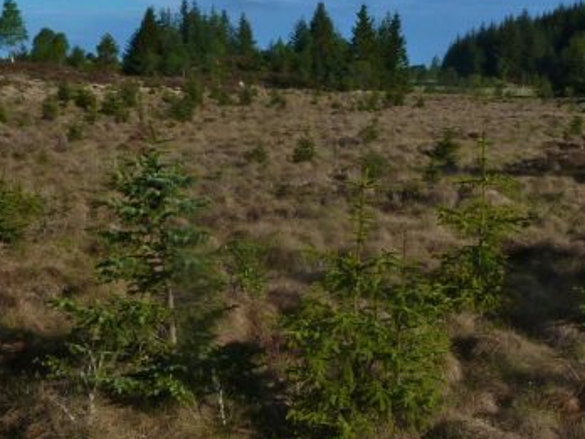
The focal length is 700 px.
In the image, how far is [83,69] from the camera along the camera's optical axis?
197 feet

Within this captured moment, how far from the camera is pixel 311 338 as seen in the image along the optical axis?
743 centimetres

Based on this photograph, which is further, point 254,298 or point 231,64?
point 231,64

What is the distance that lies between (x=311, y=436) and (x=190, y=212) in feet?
9.45

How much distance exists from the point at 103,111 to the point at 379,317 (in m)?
29.1

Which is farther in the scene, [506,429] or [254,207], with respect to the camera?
[254,207]

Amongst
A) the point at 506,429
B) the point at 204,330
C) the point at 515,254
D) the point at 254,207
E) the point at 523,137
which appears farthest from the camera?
the point at 523,137

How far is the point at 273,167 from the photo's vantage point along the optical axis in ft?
75.3

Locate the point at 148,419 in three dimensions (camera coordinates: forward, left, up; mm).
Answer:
(7908, 1558, -2199)

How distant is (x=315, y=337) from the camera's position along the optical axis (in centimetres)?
714

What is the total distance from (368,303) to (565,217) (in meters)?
9.69

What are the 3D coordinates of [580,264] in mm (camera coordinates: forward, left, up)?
(12404, -5280, -830)

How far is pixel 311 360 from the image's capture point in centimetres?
692

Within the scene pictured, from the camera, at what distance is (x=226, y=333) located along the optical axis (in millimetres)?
9672

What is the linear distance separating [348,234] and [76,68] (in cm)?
5193

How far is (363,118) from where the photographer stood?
38.3 m

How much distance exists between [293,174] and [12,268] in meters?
10.6

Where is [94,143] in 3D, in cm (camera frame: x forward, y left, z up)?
(2753, 736, 284)

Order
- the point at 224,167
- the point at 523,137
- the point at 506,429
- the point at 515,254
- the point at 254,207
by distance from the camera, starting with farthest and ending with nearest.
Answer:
1. the point at 523,137
2. the point at 224,167
3. the point at 254,207
4. the point at 515,254
5. the point at 506,429

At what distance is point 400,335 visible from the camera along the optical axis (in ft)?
24.3

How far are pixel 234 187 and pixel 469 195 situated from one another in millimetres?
6521

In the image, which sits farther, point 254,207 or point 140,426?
point 254,207

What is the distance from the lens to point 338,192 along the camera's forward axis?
1883 centimetres
